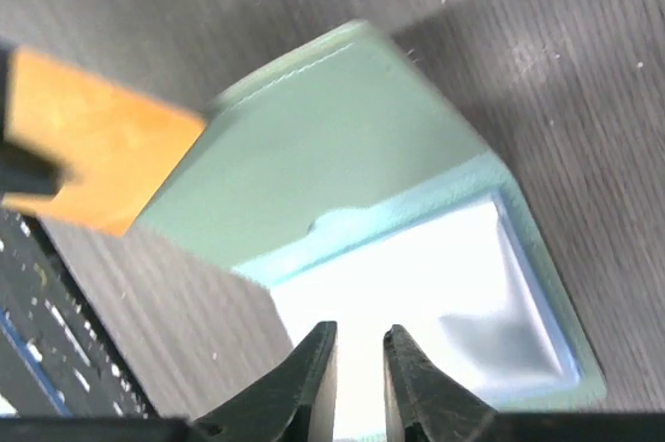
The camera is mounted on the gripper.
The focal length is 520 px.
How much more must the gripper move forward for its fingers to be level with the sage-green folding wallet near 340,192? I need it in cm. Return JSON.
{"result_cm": 3.3}
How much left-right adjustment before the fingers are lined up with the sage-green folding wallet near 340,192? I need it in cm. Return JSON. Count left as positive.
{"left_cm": 0.5}
